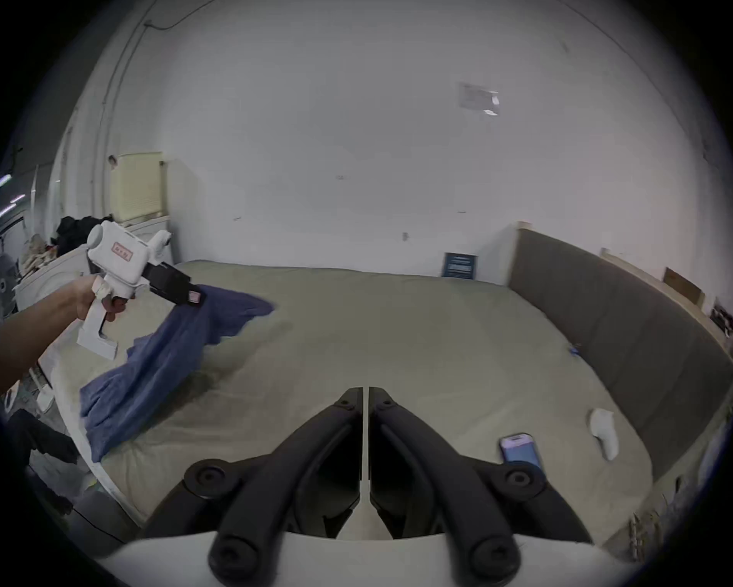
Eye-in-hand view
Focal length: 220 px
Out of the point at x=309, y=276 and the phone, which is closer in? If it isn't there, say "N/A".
The phone
